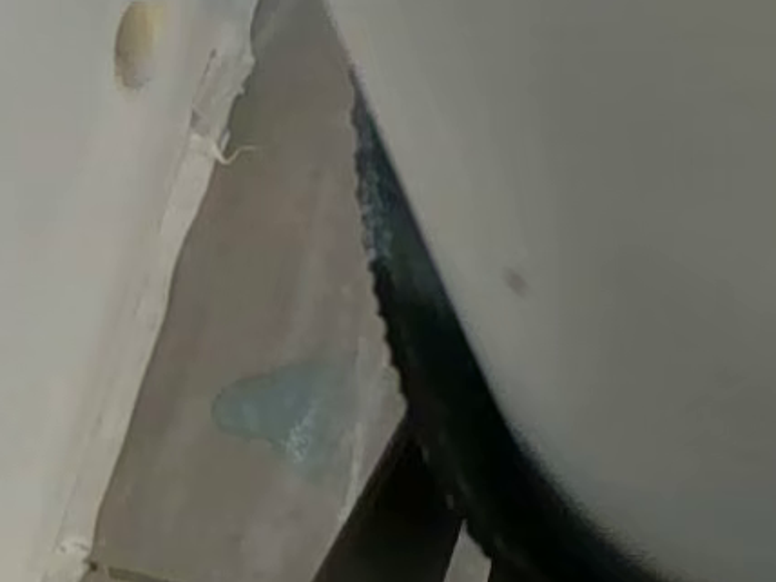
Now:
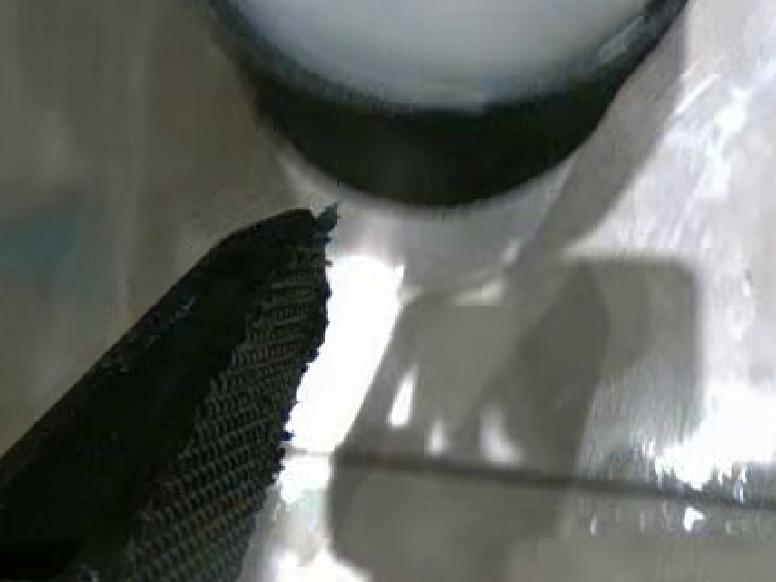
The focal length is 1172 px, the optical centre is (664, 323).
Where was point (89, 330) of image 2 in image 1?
[317, 507]
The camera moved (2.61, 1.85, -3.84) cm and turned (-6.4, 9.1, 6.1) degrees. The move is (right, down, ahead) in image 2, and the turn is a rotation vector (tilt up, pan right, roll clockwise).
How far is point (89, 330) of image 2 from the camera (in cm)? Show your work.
Match in image 1: (317, 507)
Lens distortion: small
Without the rotation = (317, 507) rotated by (6.4, -9.1, -6.1) degrees = (125, 429)
Shift in y = 429 - 330 = 99 px
Pixels from centre = 429 - 323 = 106 px
Depth = (focal length × move down - pixels from centre × move ahead) / shift = (1172 × 1.85 - 106 × (-3.84)) / 99 = (2168.2 - (-407.04)) / 99 = 2575.24 / 99 = 26.0 cm
